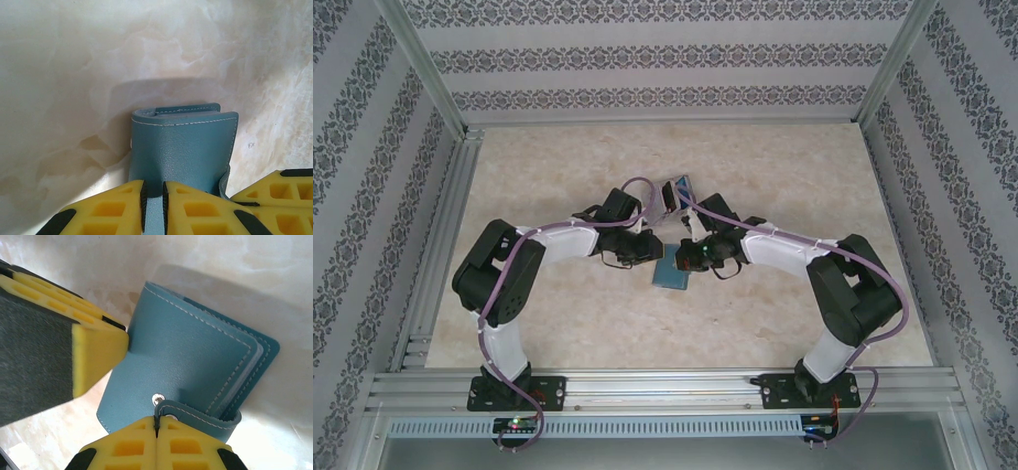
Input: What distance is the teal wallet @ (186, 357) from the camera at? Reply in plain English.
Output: The camera is 86 millimetres from the teal wallet @ (186, 357).
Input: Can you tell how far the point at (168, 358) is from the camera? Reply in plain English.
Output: The depth is 90 millimetres.
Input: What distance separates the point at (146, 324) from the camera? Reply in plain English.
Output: It's roughly 95 millimetres from the lens.
